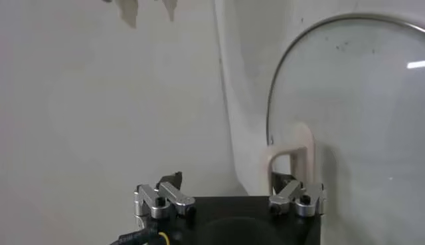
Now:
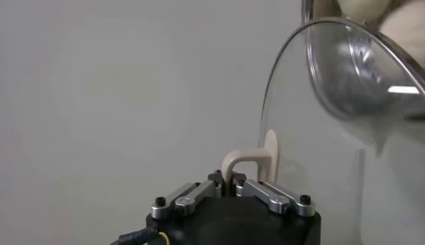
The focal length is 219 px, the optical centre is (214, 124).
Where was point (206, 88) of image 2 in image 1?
[59, 42]
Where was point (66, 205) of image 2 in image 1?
out of view
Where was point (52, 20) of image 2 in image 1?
out of view
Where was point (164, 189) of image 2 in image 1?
[30, 159]
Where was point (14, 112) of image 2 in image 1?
out of view
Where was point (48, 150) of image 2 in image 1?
out of view
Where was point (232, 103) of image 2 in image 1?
[90, 56]
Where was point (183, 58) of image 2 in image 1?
[27, 11]
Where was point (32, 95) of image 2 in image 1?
out of view
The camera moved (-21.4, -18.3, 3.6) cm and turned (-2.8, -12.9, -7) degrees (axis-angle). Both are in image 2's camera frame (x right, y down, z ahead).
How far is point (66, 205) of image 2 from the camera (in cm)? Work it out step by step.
In image 1: out of view, so can't triangulate
Depth ≈ 68.8 cm
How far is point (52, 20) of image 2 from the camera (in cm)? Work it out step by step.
In image 1: out of view, so can't triangulate
Depth ≈ 56.7 cm
